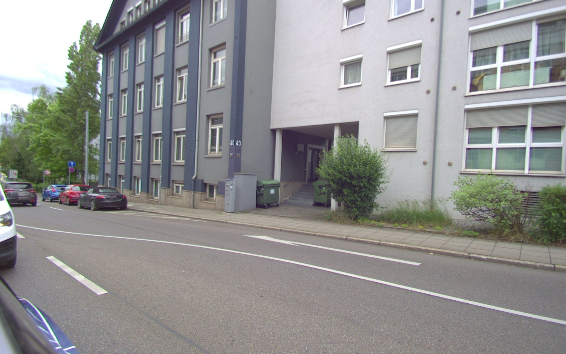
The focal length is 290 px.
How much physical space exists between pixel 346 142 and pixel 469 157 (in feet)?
14.5

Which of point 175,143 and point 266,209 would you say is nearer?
point 266,209

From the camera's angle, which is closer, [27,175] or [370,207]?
[370,207]

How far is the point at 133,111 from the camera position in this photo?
76.4ft

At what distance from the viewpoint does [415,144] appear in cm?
1190

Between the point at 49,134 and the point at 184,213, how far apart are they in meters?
36.3

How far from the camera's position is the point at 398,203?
39.9 ft

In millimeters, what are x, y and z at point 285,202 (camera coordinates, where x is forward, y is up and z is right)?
(17849, -1570, 440)

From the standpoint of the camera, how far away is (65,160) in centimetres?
3493

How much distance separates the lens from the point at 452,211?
10.7 m

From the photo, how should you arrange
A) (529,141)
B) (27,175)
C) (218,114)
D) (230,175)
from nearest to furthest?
(529,141), (230,175), (218,114), (27,175)

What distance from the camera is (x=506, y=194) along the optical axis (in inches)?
309

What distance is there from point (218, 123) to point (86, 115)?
1925 centimetres

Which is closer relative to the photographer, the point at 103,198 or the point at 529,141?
the point at 529,141

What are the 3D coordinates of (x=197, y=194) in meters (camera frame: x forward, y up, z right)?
(16.99, -1.02, -4.69)

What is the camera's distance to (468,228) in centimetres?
914

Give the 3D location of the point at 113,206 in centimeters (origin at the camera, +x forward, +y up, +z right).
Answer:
(1701, -174, -955)

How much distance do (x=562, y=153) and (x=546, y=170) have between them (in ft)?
2.11

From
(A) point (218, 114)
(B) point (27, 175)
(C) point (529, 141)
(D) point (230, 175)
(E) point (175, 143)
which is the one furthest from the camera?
(B) point (27, 175)

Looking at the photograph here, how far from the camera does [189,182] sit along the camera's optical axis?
1756 centimetres

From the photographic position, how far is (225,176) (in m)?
15.7

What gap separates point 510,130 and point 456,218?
3.38 meters

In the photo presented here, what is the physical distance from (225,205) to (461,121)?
1085cm
